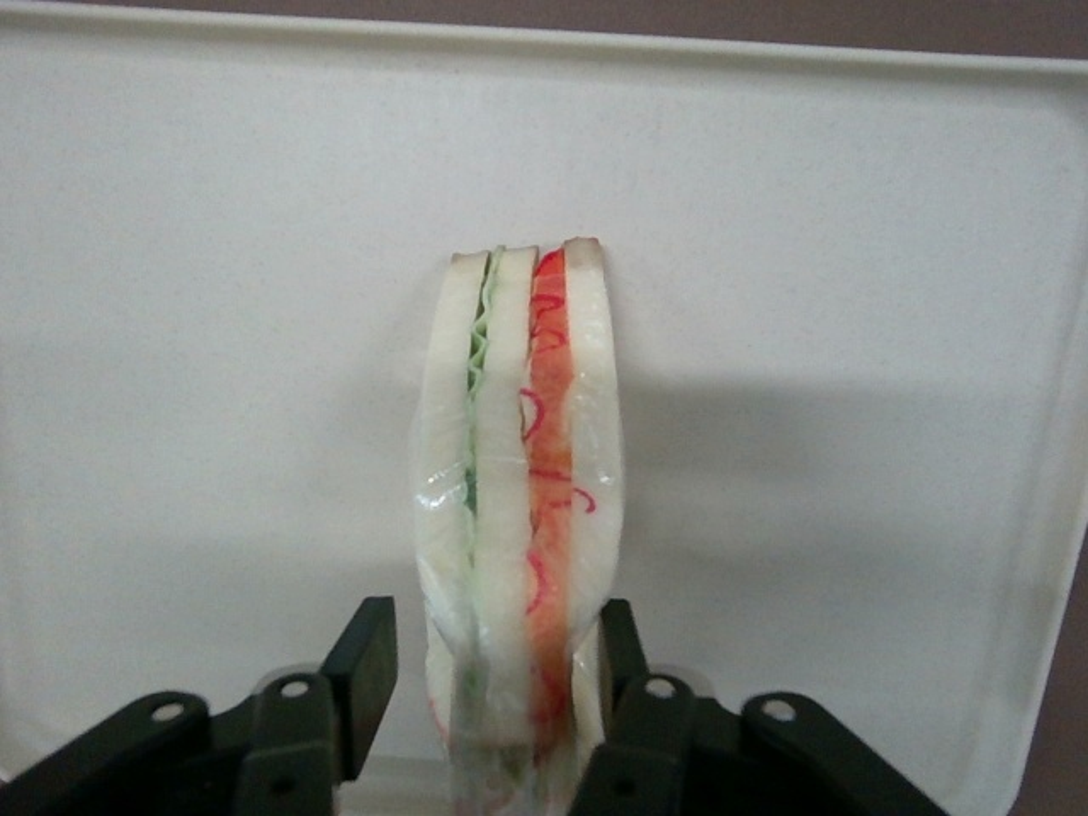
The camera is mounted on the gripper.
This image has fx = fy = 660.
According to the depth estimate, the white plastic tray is 20.2 cm from the camera.
